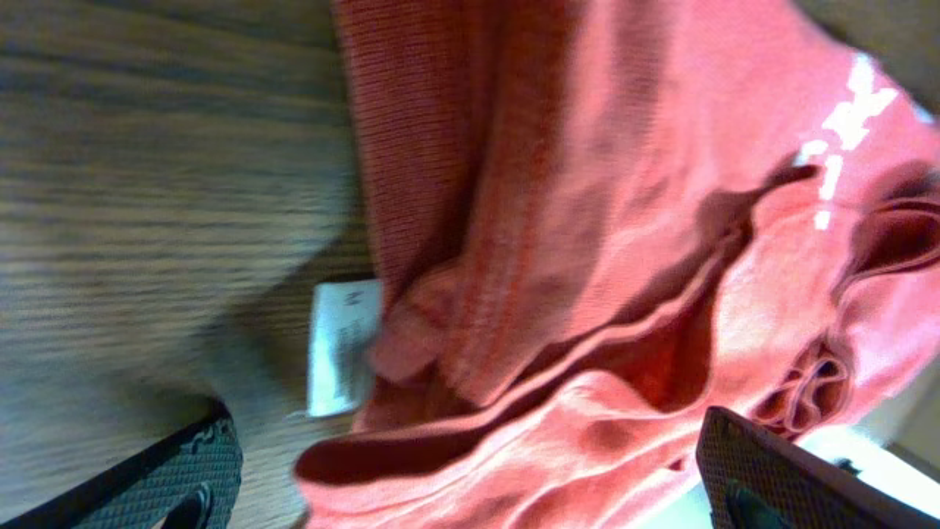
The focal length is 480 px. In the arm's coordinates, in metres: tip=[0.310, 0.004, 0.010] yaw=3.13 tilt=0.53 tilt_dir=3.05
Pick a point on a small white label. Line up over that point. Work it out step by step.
Small white label: at (341, 346)
Where the gripper would land: (453, 415)
Gap right in the picture: about -0.016 m
Gap up in the picture: about 0.012 m
Picture right, in the arm's axes = (cos(yaw), sin(yaw)) = (cos(3.13), sin(3.13)) = (-1.000, 0.012)
Picture up, in the arm's axes = (-sin(yaw), cos(yaw)) = (-0.012, -1.000)
Move = gap right * picture right + gap up * picture up = -0.016 * (-1.000, 0.012) + 0.012 * (-0.012, -1.000) = (0.016, -0.012) m
Target = tip + move = (0.310, 0.004) + (0.016, -0.012) = (0.326, -0.008) m
Length of the move = sqrt(0.016^2 + (-0.012)^2) = 0.02000 m
Lined up already (within 0.02 m)? 0.02000 >= 0.02, so no
